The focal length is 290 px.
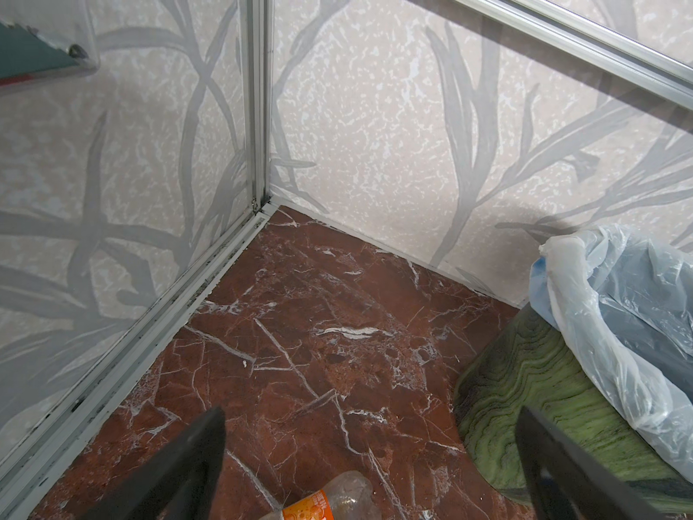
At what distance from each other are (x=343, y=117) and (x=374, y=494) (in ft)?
1.62

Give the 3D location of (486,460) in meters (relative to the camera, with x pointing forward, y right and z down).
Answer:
(0.353, 0.176, 0.235)

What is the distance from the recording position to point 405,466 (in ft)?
1.19

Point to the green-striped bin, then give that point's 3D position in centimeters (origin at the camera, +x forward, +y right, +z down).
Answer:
(540, 382), at (26.1, 18.4, 10.8)

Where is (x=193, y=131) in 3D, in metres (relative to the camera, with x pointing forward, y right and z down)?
(0.416, -0.206, -0.164)

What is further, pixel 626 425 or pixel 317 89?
pixel 317 89

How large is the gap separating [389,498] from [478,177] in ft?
1.44

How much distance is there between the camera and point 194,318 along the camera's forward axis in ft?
1.39

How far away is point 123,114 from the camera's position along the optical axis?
1.049 ft

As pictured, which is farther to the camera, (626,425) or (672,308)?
(672,308)

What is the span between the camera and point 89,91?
0.928 feet

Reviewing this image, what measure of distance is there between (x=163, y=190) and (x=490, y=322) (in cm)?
56.0

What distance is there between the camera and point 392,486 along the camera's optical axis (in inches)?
13.69

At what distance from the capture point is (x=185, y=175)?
17.15 inches

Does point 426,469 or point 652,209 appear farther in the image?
point 652,209

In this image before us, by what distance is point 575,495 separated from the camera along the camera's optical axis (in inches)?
2.49

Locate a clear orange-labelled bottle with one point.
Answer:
(329, 499)

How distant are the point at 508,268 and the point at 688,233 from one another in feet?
0.84

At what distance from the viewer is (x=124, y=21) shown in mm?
285
